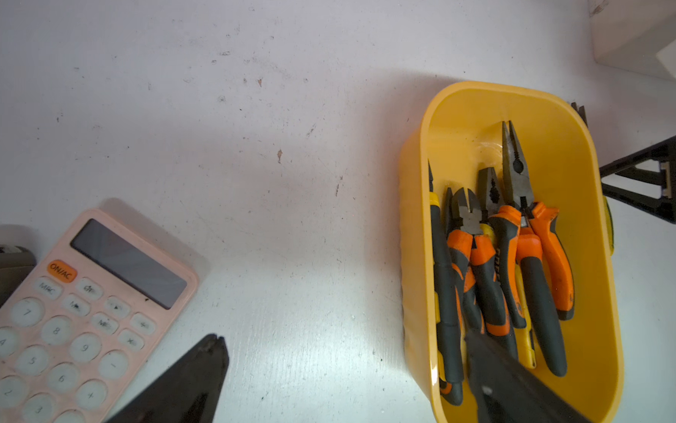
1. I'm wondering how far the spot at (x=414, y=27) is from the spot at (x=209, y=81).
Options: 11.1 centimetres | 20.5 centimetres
20.5 centimetres
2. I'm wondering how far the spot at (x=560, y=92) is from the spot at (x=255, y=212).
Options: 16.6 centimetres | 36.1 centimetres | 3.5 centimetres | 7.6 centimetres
36.1 centimetres
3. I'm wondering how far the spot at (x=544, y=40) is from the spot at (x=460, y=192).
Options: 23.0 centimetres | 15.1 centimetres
23.0 centimetres
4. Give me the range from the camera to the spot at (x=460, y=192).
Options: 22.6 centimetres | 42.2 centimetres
22.6 centimetres
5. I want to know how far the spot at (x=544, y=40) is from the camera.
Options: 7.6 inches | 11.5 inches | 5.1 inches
11.5 inches
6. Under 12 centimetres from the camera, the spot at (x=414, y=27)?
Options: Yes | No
No
